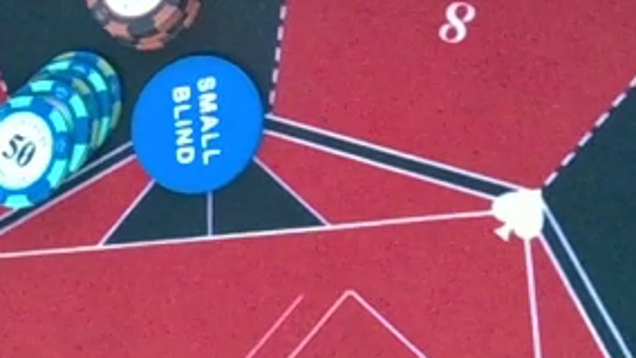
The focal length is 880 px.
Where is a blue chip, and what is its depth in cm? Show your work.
Position in the image: (198, 115)
Endpoints: (198, 57), (198, 193)
Size in pixels = 193 - 57 = 136 px
Actual size ≈ 4.8 cm
Distance from the camera = focal length × actual size / size in pixels = 880 × 4.8 / 136 = 31.1 cm
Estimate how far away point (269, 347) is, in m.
0.277
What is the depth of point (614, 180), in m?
0.254
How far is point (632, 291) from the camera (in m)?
0.245
